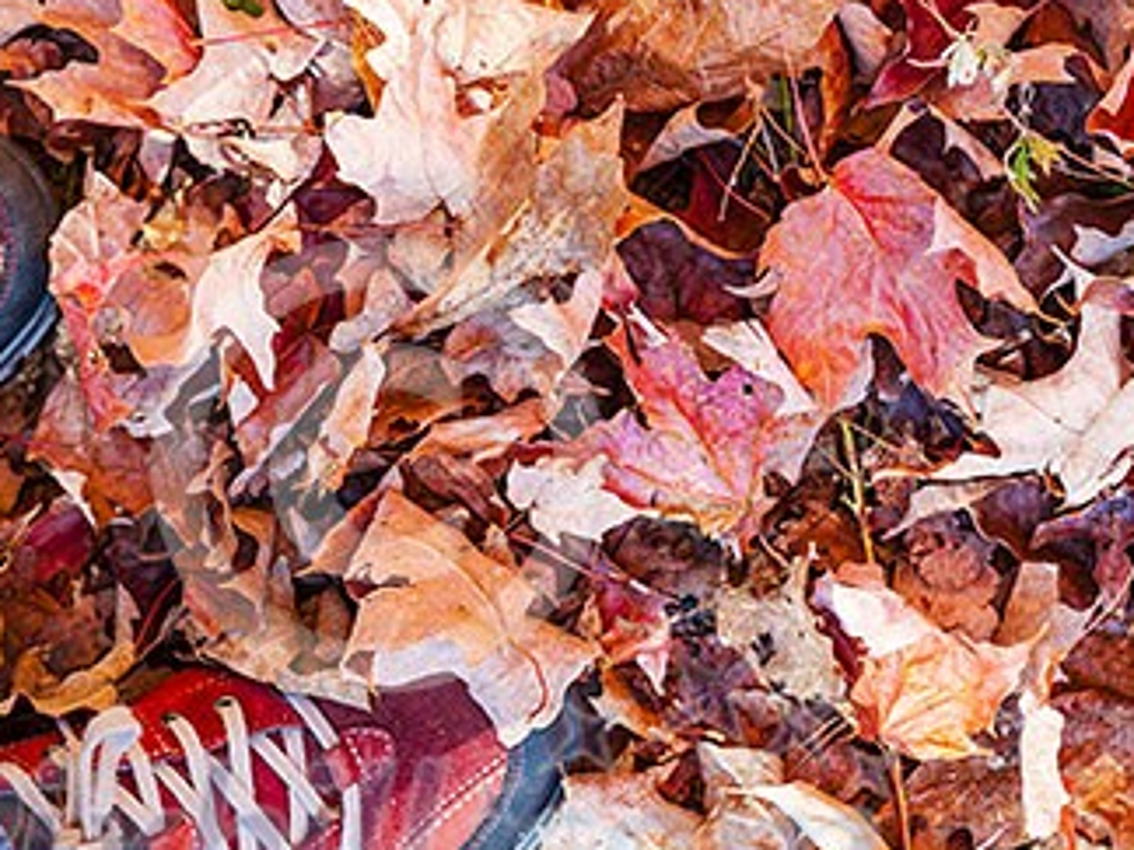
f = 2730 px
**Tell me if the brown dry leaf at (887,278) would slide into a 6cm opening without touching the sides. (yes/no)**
No

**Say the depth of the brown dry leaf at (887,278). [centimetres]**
88.7cm

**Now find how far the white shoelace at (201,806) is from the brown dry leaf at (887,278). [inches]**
12.0in

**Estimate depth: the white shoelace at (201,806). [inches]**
38.4in

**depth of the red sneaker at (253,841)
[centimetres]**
98.4cm

